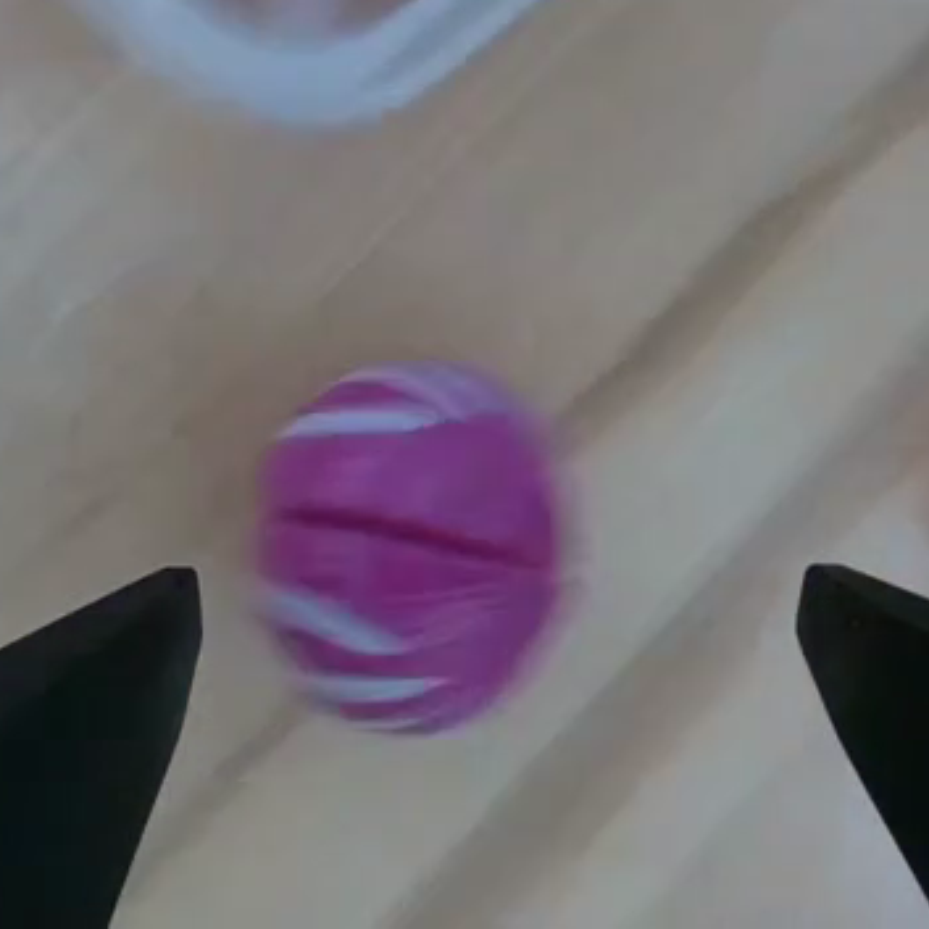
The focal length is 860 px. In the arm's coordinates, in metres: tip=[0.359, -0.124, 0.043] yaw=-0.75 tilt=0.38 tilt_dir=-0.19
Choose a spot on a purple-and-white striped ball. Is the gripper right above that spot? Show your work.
Purple-and-white striped ball: at (409, 522)
Going straight down, the gripper lands at: (495, 601)
Gap right in the picture ≈ -0.012 m
Gap up in the picture ≈ 0.012 m
Picture right, in the arm's axes = (cos(yaw), sin(yaw)) = (cos(-0.75), sin(-0.75)) = (0.732, -0.682)
Picture up, in the arm's axes = (-sin(yaw), cos(yaw)) = (0.682, 0.732)
Move = gap right × picture right + gap up × picture up = -0.012 × (0.732, -0.682) + 0.012 × (0.682, 0.732) = (-0.001, 0.017) m
Goal = tip + move = (0.359, -0.124) + (-0.001, 0.017) = (0.358, -0.107) m
Distance to move = √((-0.001)² + 0.017²) = 0.017 m
Lined up (within 0.02 m)? 0.017 < 0.02, so yes
